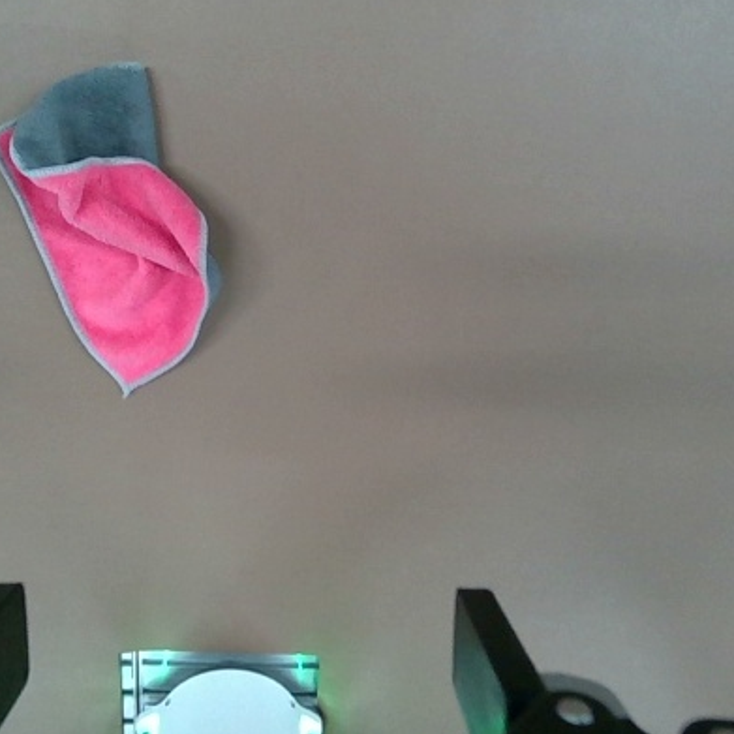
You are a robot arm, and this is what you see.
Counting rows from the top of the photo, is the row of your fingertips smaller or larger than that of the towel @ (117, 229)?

The row number is larger for the fingertips.

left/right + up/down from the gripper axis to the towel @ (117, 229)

Move the gripper 11.3 centimeters left and 9.7 centimeters up.

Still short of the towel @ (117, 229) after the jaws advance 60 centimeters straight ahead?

No.

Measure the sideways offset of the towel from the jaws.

It comes to 11.3 centimeters left.

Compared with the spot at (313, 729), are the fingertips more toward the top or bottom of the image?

The fingertips are nearer the top of the image than the spot at (313, 729).

